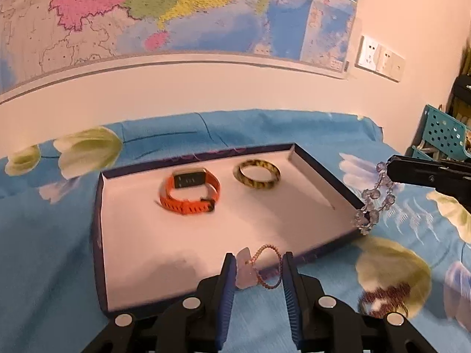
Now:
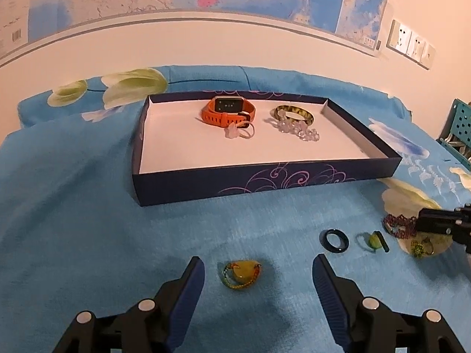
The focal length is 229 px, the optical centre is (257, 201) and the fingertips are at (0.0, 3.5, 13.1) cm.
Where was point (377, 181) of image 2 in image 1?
[351, 246]
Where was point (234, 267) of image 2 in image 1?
out of view
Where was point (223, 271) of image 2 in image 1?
out of view
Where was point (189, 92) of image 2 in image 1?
[144, 162]
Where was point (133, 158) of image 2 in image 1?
[97, 284]
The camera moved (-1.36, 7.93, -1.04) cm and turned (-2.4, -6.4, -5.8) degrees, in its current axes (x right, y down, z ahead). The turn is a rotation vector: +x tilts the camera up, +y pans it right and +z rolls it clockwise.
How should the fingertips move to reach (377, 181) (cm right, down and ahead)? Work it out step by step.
In image 1: (351, 246)
Lens distortion: too large to triangulate
Estimated depth ≈ 25.0 cm
Right of the camera ≈ 14.6 cm
Down from the camera ≈ -2.5 cm
Offset = (right, down, depth) - fingertips = (14.6, -2.5, 25.0) - (0.0, 3.5, 13.1) = (14.6, -6.0, 11.9) cm
Is that point where the fingertips would close? no
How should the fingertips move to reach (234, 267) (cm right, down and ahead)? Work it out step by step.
In image 1: out of view, so can't triangulate
Estimated depth ≈ 13.7 cm
Right of the camera = (x - centre x) × depth / focal length = (234 - 257) × 13.7 / 229 = -1.4 cm
Down from the camera = (y - centre y) × depth / focal length = (267 - 201) × 13.7 / 229 = 3.9 cm
Offset = (right, down, depth) - fingertips = (-1.4, 3.9, 13.7) - (0.0, 3.5, 13.1) = (-1.4, 0.4, 0.6) cm
Is that point where the fingertips would close? yes
